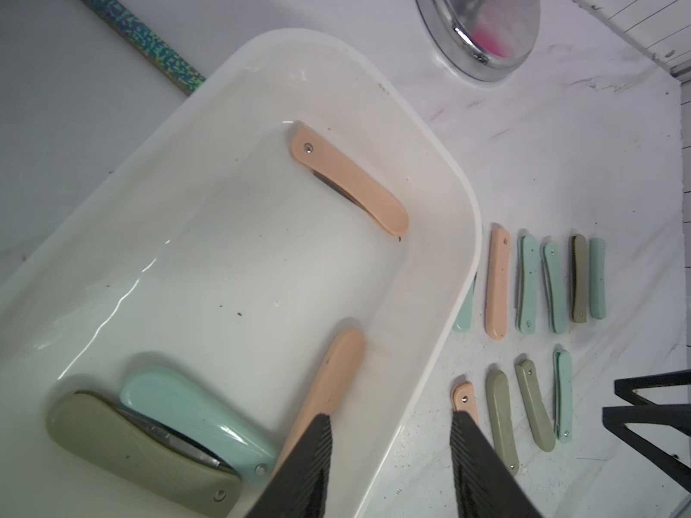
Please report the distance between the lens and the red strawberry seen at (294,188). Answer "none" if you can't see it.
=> none
